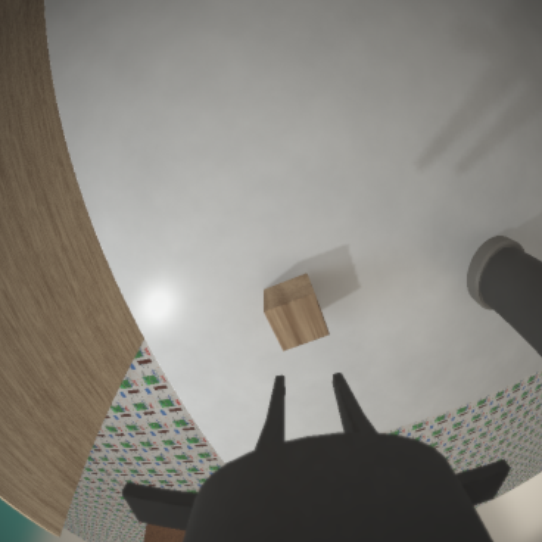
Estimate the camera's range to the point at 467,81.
Measured from the camera, the point at 467,81 is 7.9 inches away.

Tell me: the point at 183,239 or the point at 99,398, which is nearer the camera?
Comparing how far the point at 183,239 and the point at 99,398 are from the camera, the nearer is the point at 183,239.

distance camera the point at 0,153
The point at 0,153 appears at a camera distance of 15.6 inches.

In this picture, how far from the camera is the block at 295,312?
The distance from the camera to the block at 295,312 is 9.5 inches.

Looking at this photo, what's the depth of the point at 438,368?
In this image, the depth of the point at 438,368 is roughly 13.1 inches.

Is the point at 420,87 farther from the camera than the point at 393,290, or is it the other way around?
As for the point at 420,87 and the point at 393,290, the farther away is the point at 393,290.

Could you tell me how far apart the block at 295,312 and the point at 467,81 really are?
In the real scene, the block at 295,312 and the point at 467,81 are separated by 11.4 inches, point to point.

